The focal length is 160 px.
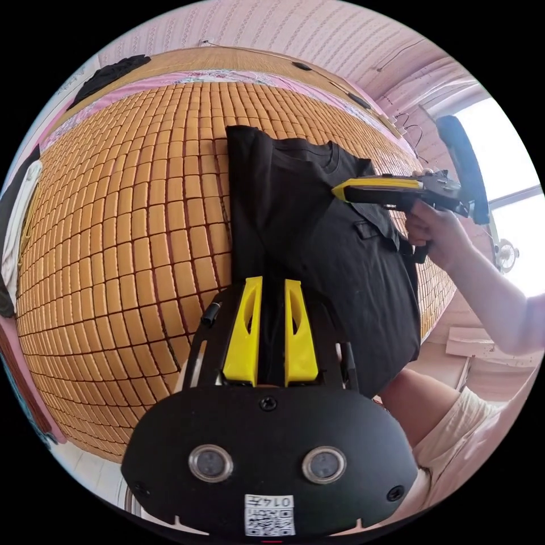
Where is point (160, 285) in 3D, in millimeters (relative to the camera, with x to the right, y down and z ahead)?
(-130, 8, 156)

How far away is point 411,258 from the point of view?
317 millimetres

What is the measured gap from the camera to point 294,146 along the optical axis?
235mm

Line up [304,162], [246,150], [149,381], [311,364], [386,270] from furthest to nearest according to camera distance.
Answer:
1. [386,270]
2. [304,162]
3. [246,150]
4. [149,381]
5. [311,364]

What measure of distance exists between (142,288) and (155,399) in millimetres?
142

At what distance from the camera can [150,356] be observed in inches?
5.43

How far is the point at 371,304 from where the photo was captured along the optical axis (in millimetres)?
259

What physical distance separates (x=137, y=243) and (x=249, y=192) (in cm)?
16.1

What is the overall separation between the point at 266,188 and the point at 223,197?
63mm

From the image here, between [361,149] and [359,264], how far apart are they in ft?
1.27

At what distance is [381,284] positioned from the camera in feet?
0.91

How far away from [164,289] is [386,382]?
452 mm

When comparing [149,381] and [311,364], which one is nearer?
[311,364]

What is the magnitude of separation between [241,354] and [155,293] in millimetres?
148

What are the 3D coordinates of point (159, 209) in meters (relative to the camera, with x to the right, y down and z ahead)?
(-0.147, -0.087, 0.162)

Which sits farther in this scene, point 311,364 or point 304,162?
point 304,162

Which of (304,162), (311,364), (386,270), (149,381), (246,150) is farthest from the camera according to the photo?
(386,270)

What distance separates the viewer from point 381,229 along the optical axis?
0.29m

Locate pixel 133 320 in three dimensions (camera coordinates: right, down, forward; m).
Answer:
(-0.163, 0.049, 0.137)

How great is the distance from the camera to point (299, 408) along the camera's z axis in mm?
44

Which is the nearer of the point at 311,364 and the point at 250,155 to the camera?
the point at 311,364

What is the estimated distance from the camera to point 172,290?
16.0cm

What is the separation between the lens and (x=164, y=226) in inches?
6.44
